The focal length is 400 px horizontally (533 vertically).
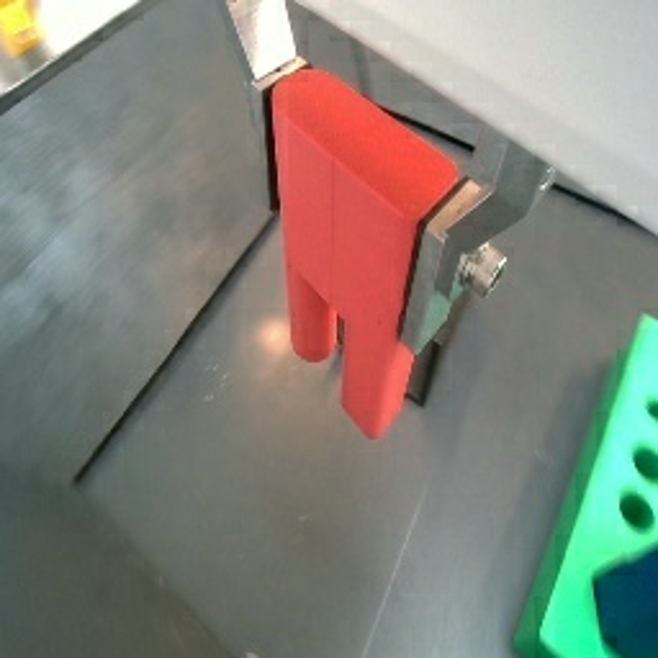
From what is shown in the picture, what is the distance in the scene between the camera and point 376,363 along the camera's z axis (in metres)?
0.150

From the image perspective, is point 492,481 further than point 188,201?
No

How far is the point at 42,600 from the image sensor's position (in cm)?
24.5

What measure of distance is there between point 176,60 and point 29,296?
0.229 metres

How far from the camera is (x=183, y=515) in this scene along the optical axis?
0.326 metres

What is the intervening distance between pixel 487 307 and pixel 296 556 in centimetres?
26.0

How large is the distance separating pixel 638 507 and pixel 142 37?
523 millimetres

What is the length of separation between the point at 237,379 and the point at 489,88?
1.102ft

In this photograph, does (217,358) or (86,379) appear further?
(217,358)

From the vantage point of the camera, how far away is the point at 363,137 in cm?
11.8

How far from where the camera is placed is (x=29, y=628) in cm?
23.0

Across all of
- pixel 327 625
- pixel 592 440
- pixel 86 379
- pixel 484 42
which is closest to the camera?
pixel 484 42

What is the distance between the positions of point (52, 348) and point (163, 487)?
126 millimetres

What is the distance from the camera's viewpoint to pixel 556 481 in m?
0.328

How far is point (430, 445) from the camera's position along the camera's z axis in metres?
0.346

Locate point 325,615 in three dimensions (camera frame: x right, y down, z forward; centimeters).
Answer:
(0.3, 15.4, 29.0)

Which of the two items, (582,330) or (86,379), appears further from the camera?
(582,330)

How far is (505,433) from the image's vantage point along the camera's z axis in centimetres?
34.8

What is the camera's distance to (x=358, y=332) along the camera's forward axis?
0.150 metres

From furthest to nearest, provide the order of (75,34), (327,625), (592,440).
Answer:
1. (75,34)
2. (592,440)
3. (327,625)

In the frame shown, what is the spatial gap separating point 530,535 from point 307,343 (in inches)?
9.30

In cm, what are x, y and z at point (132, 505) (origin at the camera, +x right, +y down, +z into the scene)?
(-15.6, 10.8, 33.1)

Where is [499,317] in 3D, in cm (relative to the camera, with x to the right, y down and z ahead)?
(17.9, -1.1, 40.3)
